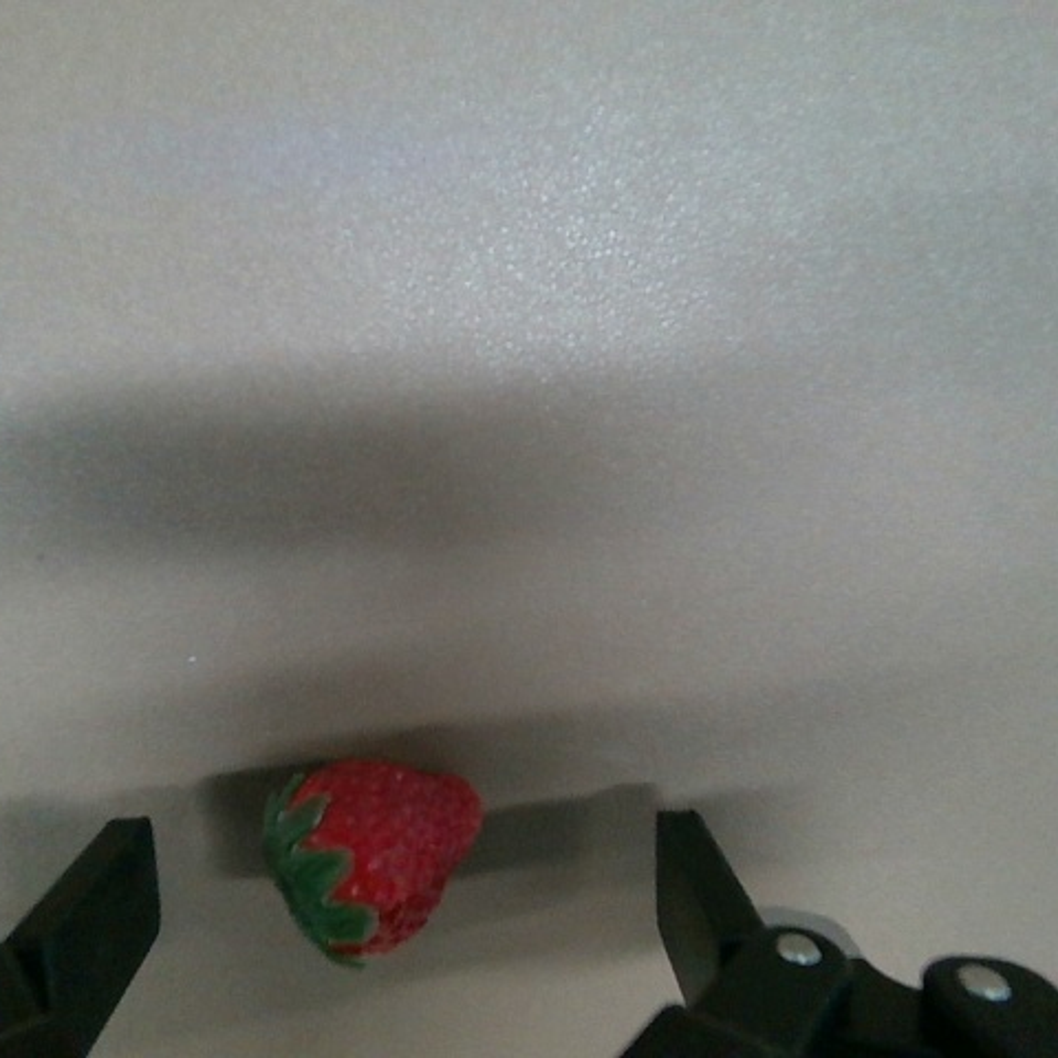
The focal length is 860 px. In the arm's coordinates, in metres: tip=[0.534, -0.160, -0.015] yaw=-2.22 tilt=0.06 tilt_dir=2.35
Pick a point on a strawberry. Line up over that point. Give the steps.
Strawberry: at (371, 854)
Going straight down, the gripper lands at: (410, 842)
Error right in the picture ≈ -0.004 m
Error up in the picture ≈ 0.015 m
Picture right, in the arm's axes = (cos(yaw), sin(yaw)) = (cos(-2.22), sin(-2.22)) = (-0.605, -0.797)
Picture up, in the arm's axes = (-sin(yaw), cos(yaw)) = (0.797, -0.605)
Move = error right · picture right + error up · picture up = -0.004 · (-0.605, -0.797) + 0.015 · (0.797, -0.605) = (0.014, -0.006) m
Target = tip + move = (0.534, -0.160) + (0.014, -0.006) = (0.548, -0.166) m
Distance to move = √(0.014² + (-0.006)²) = 0.015 m
Lined up before moving (within 0.02 m)? 0.015 < 0.02, so yes
